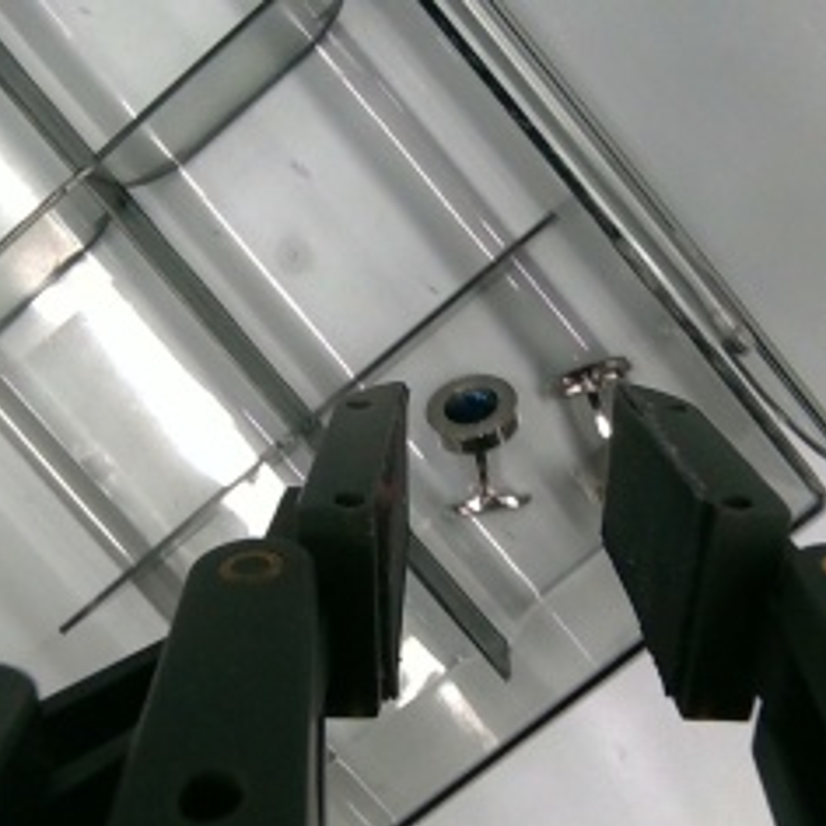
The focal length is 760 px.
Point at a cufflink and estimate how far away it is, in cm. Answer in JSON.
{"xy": [474, 439], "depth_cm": 14.3}
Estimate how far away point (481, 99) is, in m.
0.15
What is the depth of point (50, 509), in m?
0.16
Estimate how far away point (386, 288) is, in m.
0.15
